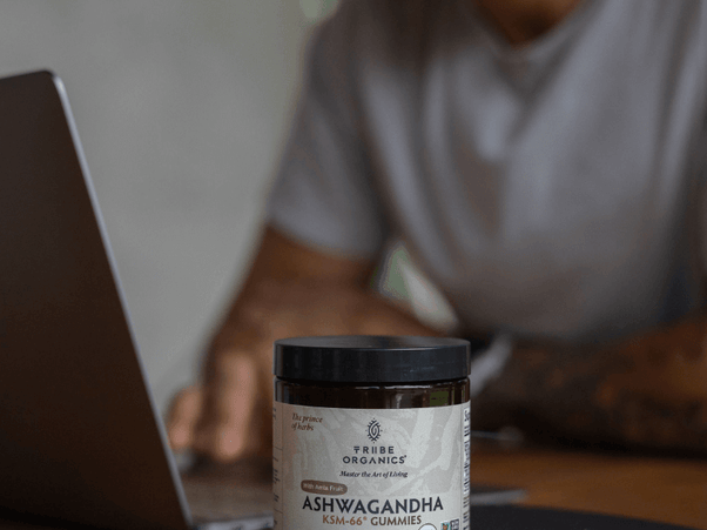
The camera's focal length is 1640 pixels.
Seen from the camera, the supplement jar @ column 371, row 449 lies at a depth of 63 cm.
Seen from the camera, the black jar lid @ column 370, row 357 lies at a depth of 63 cm.
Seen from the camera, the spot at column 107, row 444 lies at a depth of 76 cm.
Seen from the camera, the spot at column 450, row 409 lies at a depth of 64 cm.
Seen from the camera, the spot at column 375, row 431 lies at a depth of 63 cm.
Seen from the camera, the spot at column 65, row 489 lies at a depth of 80 cm.
